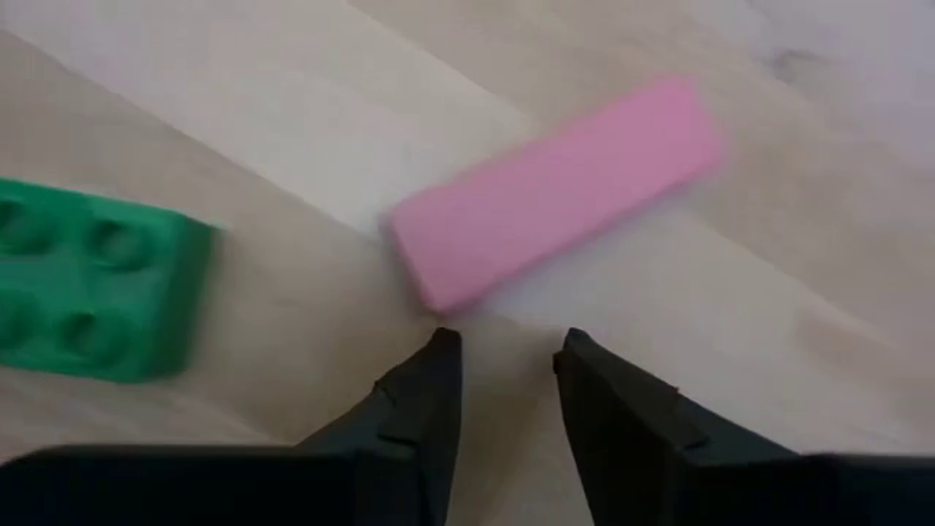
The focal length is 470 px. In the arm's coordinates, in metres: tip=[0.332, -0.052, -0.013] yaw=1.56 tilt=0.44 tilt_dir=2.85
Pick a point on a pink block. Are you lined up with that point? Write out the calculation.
Pink block: pixel (536, 199)
Spot straight below the gripper: (514, 346)
Gap right in the picture ≈ 0.002 m
Gap up in the picture ≈ 0.032 m
Picture right, in the arm's axes = (cos(yaw), sin(yaw)) = (cos(1.56), sin(1.56)) = (0.011, 1.000)
Picture up, in the arm's axes = (-sin(yaw), cos(yaw)) = (-1.000, 0.011)
Move = gap right × picture right + gap up × picture up = 0.002 × (0.011, 1.000) + 0.032 × (-1.000, 0.011) = (-0.032, 0.002) m
Goal = tip + move = (0.332, -0.052) + (-0.032, 0.002) = (0.300, -0.050) m
Length of the move = √((-0.032)² + 0.002²) = 0.032 m
Lined up (within 0.02 m)? 0.032 ≥ 0.02, so no
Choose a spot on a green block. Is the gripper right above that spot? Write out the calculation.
Green block: pixel (102, 256)
Spot straight below the gripper: (514, 346)
Gap right in the picture ≈ -0.076 m
Gap up in the picture ≈ 0.018 m
Picture right, in the arm's axes = (cos(yaw), sin(yaw)) = (cos(1.56), sin(1.56)) = (0.011, 1.000)
Picture up, in the arm's axes = (-sin(yaw), cos(yaw)) = (-1.000, 0.011)
Move = gap right × picture right + gap up × picture up = -0.076 × (0.011, 1.000) + 0.018 × (-1.000, 0.011) = (-0.019, -0.076) m
Goal = tip + move = (0.332, -0.052) + (-0.019, -0.076) = (0.313, -0.128) m
Length of the move = √((-0.019)² + (-0.076)²) = 0.078 m
Lined up (within 0.02 m)? 0.078 ≥ 0.02, so no
